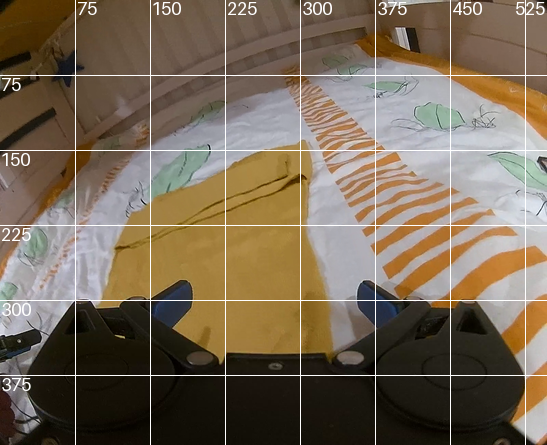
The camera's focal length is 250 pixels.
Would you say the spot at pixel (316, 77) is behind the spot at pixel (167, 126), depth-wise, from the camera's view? No.
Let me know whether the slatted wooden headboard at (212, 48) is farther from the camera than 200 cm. No.
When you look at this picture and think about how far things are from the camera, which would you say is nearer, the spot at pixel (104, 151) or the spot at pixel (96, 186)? The spot at pixel (96, 186).
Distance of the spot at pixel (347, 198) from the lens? 28.4 cm.
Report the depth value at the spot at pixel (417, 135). 34.7 cm.
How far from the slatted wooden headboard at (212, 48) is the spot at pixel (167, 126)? 45.9 cm.
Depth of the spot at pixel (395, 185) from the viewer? 24.8 cm.
